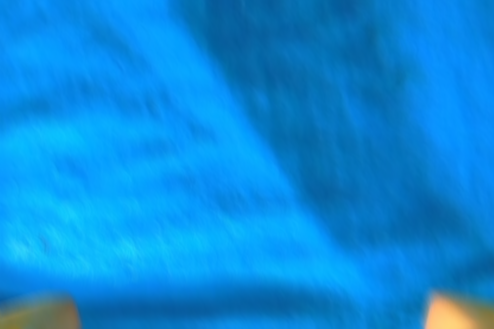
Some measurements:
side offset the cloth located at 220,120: Left: 1.0 cm.
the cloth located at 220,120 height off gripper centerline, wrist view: Up: 1.0 cm.
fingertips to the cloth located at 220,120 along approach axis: 7.8 cm.
